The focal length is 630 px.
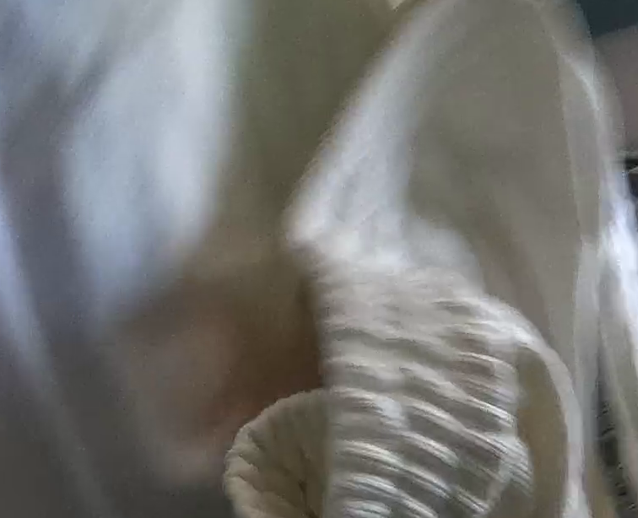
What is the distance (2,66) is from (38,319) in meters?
0.06

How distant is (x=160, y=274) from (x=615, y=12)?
1544mm

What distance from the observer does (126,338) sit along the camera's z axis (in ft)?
0.52

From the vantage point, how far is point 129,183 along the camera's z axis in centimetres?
16.3

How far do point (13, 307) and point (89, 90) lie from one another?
0.06 metres

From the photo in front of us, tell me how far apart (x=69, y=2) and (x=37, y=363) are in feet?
0.30

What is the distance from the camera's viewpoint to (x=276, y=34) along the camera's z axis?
0.23 meters

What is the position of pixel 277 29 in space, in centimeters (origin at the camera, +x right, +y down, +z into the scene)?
(-1.6, -8.6, 22.7)

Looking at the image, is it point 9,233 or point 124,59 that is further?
point 124,59

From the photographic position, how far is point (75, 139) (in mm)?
150

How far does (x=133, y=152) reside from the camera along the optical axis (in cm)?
16.6

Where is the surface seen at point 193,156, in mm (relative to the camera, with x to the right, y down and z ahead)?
(-36, -31, 184)

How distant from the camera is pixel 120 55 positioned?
163 mm

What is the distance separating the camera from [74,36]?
0.15m

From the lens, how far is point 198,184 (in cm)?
18.5

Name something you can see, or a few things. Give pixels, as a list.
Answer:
- cream sweater (479, 199)
